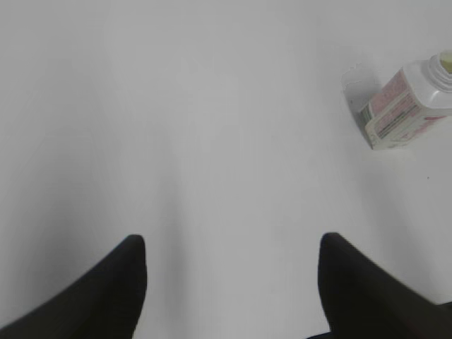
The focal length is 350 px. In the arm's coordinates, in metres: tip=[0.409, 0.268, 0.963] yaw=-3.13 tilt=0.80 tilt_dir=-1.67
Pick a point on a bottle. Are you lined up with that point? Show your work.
Bottle: pixel (414, 102)
Going straight down, the gripper lands at: (203, 292)
Offset right in the image: about 0.179 m
Offset up in the image: about 0.159 m
Image right, in the arm's axes = (cos(yaw), sin(yaw)) = (cos(-3.13), sin(-3.13)) = (-1.000, -0.012)
Image up, in the arm's axes = (-sin(yaw), cos(yaw)) = (0.012, -1.000)
Move = offset right * image right + offset up * image up = 0.179 * (-1.000, -0.012) + 0.159 * (0.012, -1.000) = (-0.177, -0.161) m
Goal = tip + move = (0.409, 0.268) + (-0.177, -0.161) = (0.232, 0.107) m
Length of the move = sqrt((-0.177)^2 + (-0.161)^2) = 0.239 m
Lined up (within 0.02 m)? 0.239 >= 0.02, so no
